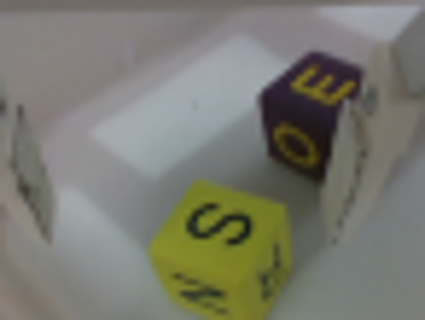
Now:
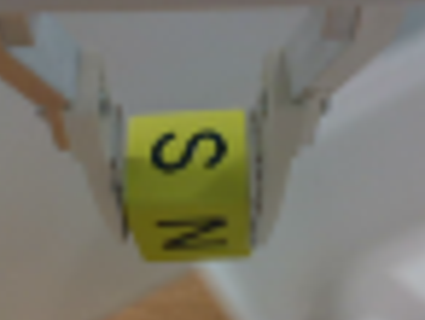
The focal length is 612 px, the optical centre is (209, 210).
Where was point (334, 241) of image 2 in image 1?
[33, 106]
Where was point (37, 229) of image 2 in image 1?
out of view
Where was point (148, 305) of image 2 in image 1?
out of view
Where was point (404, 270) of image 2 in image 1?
[117, 134]
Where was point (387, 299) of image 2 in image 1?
[99, 169]
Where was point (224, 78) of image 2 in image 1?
out of view
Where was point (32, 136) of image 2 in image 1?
out of view
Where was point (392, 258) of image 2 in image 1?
[104, 122]
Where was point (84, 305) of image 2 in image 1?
out of view
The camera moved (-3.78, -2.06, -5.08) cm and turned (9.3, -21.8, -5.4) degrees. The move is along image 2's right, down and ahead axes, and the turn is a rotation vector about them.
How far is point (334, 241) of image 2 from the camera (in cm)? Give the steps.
Same point in image 1: (33, 106)
Lens distortion: small
With the camera's turn undone = (33, 106) rotated by (-9.3, 21.8, 5.4) degrees = (277, 205)
Disparity in x = 277 - 334 = -57 px
Pixels from centre = 277 - 209 = 68 px
Depth = (focal length * move right - pixels from centre * move ahead) / disparity = (612 * (-3.78) - 68 * (-5.08)) / (-57) = (-2313.36 - (-345.44)) / (-57) = -1967.92 / (-57) = 34.5 cm
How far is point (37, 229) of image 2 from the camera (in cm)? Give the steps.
Same point in image 1: out of view, so can't triangulate
Depth by eye ≈ 34.7 cm
